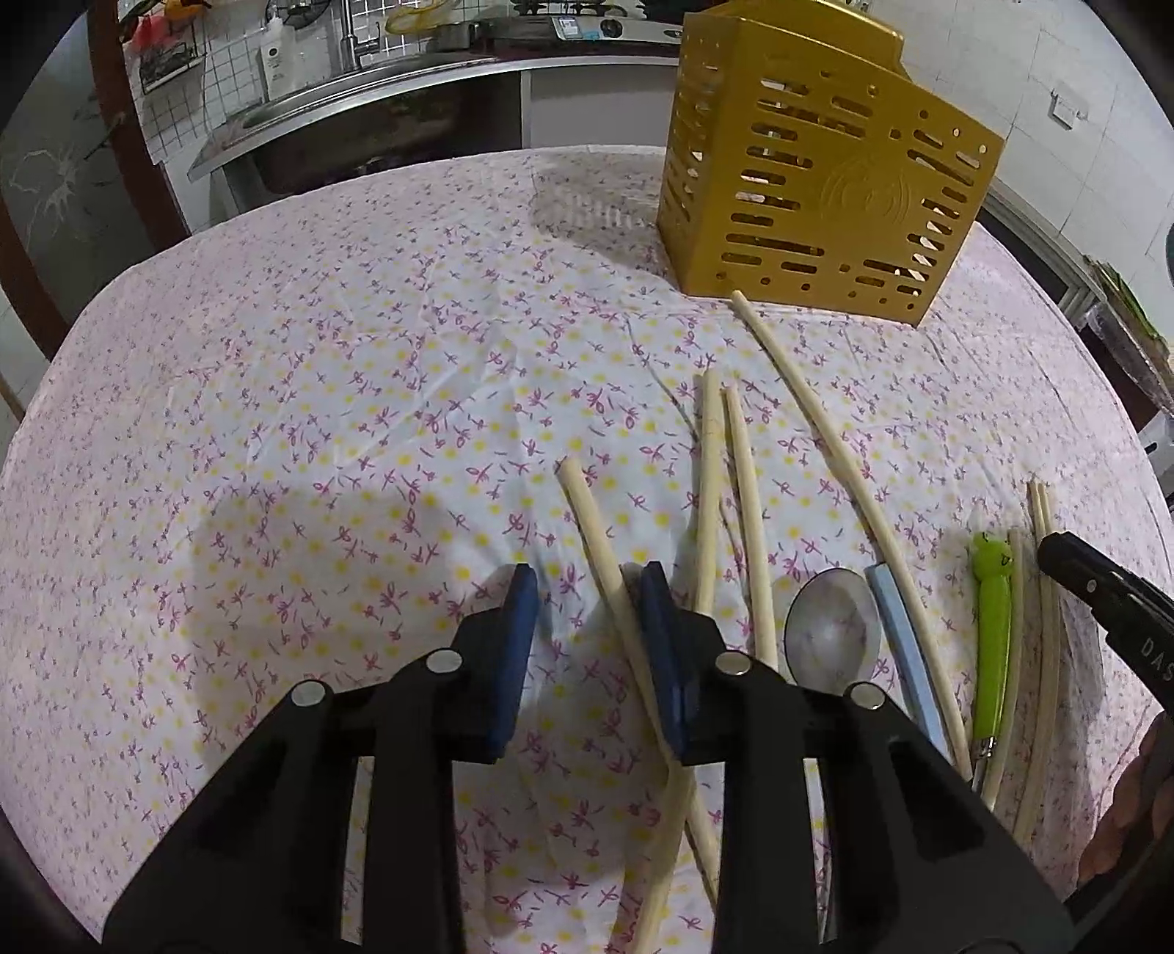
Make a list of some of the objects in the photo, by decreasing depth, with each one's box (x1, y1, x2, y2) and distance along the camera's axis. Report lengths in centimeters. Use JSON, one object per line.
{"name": "wooden chopstick", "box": [558, 457, 720, 886], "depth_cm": 12.6}
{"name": "wooden chopstick", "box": [723, 383, 780, 671], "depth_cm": 11.2}
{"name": "metal spoon", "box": [784, 568, 882, 695], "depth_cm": 11.0}
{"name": "blue-gray utensil handle", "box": [866, 564, 952, 760], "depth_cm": 10.2}

